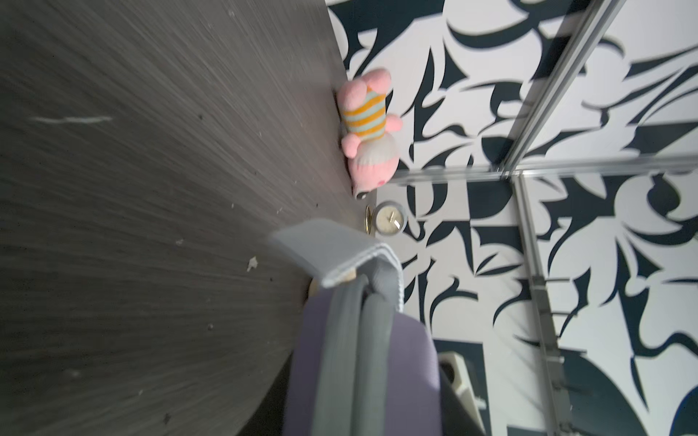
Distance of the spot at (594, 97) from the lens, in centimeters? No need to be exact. 53 cm.
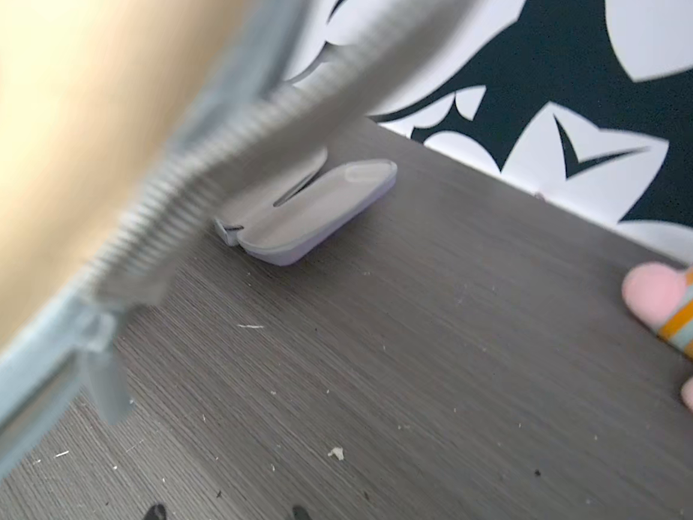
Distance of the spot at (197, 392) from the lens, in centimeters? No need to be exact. 29 cm.
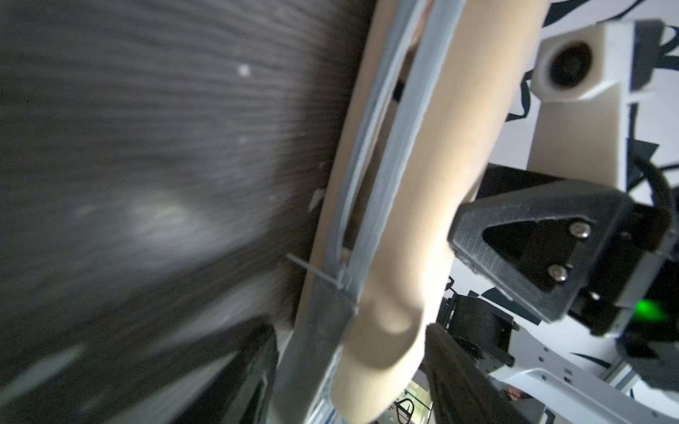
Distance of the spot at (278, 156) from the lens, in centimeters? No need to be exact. 6 cm.
